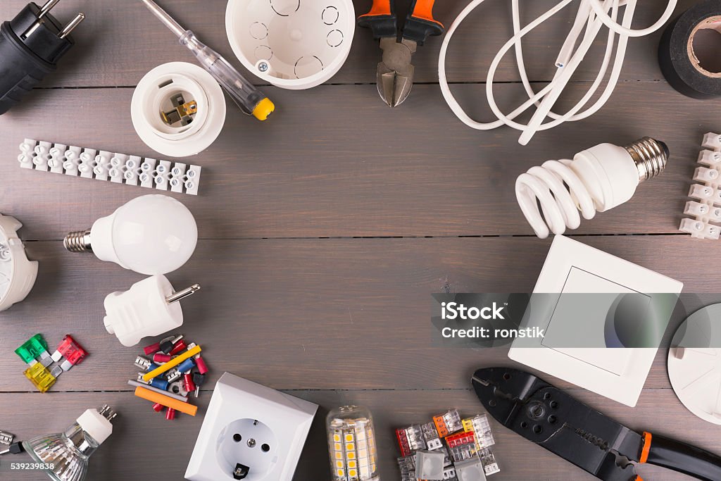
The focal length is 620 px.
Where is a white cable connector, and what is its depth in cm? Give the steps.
Pixel: (110, 166)
Edges: (20, 153), (199, 180)
Span in the image = sqrt((199 - 20)^2 + (180 - 153)^2) = 181 px
Actual span: about 11.3 cm
Depth = focal length * actual span / span in the image = 620 * 11.3 / 181 = 38.7 cm
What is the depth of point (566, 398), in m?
0.385
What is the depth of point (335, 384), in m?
0.392
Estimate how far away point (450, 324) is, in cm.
39.2
